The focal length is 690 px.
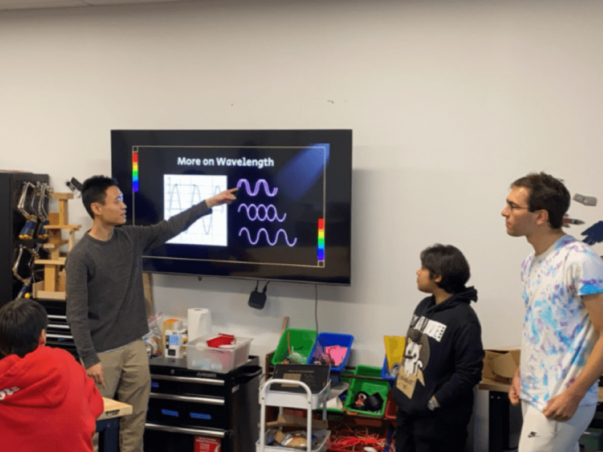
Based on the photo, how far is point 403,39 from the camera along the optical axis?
393 centimetres

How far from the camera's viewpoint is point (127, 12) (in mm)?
4452

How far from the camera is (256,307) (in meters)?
4.20

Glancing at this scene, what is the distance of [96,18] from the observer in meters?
4.52

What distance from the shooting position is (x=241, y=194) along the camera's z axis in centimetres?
407

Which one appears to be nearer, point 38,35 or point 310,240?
point 310,240

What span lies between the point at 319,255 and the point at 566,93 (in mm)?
1594

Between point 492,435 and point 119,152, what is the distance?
106 inches

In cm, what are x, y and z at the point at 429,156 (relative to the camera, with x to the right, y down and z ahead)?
(72, -40, 391)

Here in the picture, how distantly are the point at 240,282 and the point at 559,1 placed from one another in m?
2.42

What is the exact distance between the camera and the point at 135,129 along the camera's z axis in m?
4.48

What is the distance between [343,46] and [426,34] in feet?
1.58

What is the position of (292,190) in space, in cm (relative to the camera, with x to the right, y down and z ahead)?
(-5, -20, 396)

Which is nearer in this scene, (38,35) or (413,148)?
(413,148)

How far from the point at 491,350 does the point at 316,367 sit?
91cm

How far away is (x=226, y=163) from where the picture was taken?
408 cm

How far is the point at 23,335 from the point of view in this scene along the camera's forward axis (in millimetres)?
2257

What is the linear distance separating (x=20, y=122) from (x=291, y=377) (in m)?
2.66

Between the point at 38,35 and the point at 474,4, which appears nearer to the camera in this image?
the point at 474,4

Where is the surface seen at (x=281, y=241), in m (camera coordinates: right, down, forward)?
(-0.12, 0.09, 4.01)

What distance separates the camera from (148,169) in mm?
4233
